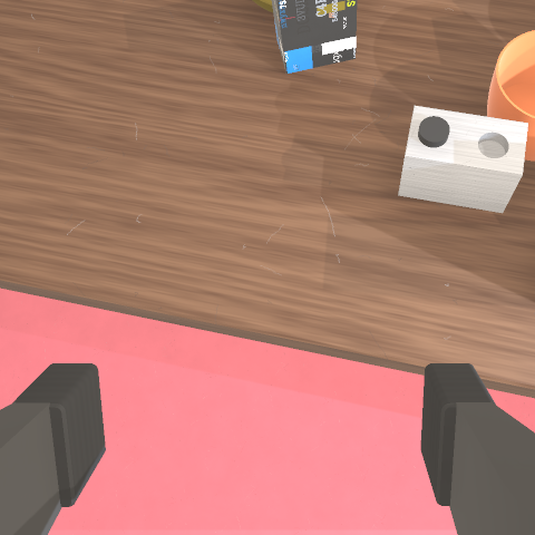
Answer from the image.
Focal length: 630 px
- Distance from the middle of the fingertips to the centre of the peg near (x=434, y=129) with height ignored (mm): 245 mm
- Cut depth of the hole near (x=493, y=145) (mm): 10 mm
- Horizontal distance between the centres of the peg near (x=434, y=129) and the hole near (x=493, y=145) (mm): 42 mm
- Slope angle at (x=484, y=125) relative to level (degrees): 0°
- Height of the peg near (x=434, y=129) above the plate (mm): 7 mm
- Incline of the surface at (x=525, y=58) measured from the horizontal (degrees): 85°
